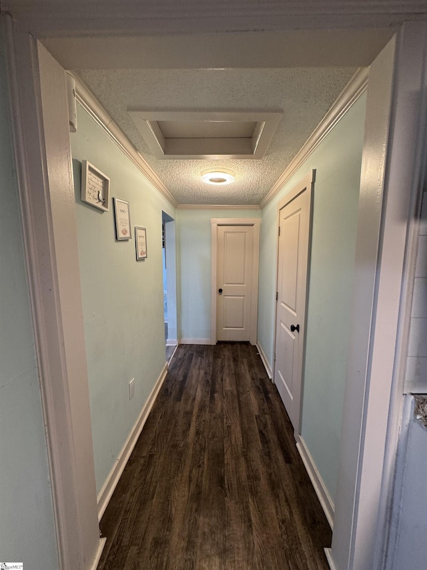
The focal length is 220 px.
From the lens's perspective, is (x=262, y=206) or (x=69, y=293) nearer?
(x=69, y=293)

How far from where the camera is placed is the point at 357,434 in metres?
0.81

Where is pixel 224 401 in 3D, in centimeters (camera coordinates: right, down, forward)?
(11, 116, 214)

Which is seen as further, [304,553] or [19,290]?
[304,553]

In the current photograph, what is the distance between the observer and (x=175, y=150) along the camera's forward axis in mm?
1611

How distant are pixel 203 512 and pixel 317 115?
90.1 inches

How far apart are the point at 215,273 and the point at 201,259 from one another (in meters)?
0.32

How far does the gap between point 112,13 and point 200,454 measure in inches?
87.6

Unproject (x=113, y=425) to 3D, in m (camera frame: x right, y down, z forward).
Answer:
(-0.64, 0.89, 1.37)

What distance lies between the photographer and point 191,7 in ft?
2.03

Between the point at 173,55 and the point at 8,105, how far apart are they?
0.53 meters

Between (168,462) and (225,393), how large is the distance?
2.97 feet

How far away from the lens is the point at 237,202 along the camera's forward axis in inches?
123

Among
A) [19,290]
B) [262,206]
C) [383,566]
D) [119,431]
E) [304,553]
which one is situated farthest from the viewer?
[262,206]

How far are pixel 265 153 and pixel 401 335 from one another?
1.42 metres

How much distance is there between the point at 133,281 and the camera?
1678mm

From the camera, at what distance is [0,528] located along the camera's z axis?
60cm

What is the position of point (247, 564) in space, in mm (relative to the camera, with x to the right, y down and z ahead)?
(159, 1294, 1000)

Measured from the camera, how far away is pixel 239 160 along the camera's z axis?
1.67 meters

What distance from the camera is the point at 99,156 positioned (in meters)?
1.20

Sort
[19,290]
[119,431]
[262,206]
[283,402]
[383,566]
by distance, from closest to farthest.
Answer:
1. [19,290]
2. [383,566]
3. [119,431]
4. [283,402]
5. [262,206]

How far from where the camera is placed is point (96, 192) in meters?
1.14
